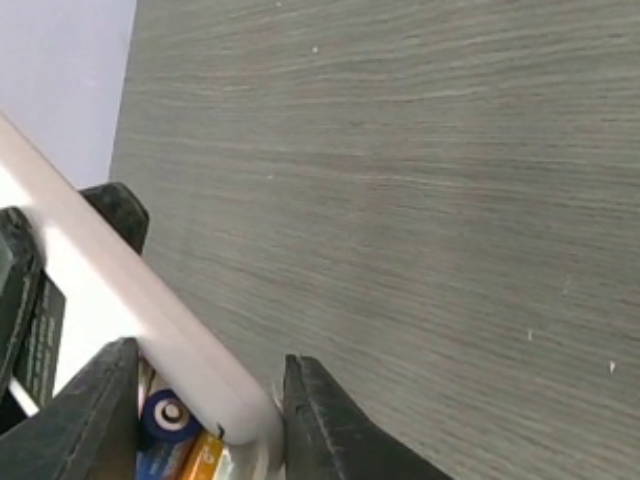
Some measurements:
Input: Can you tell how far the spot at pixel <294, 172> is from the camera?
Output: 0.439 m
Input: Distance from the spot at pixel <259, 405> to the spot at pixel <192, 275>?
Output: 0.420 m
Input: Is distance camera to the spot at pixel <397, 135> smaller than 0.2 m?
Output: no
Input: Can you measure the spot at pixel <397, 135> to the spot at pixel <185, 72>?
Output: 0.251 m
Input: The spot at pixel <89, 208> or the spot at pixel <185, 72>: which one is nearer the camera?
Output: the spot at pixel <89, 208>
